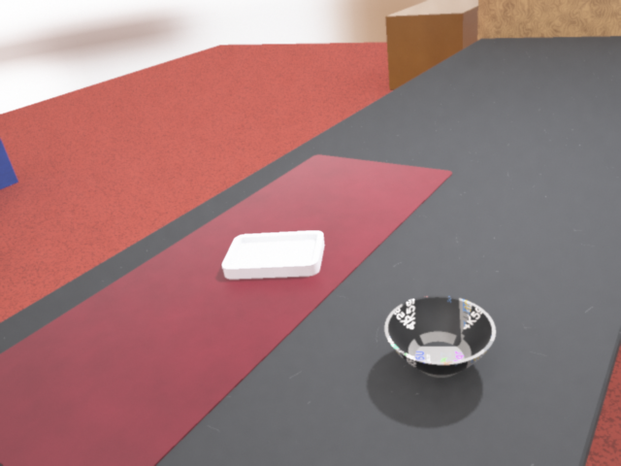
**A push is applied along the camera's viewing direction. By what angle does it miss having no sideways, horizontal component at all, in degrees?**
62°.

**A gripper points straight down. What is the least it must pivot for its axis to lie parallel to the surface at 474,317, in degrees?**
28°.

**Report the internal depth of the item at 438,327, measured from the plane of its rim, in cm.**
3.1 cm.

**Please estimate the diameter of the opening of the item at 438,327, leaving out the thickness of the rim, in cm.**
8.0 cm.

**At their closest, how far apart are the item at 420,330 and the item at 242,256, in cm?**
14.2 cm.

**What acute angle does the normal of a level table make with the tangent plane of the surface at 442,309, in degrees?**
30°.

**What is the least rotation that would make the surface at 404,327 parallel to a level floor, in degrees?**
56°.

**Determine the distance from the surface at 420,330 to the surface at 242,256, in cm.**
24.5 cm.

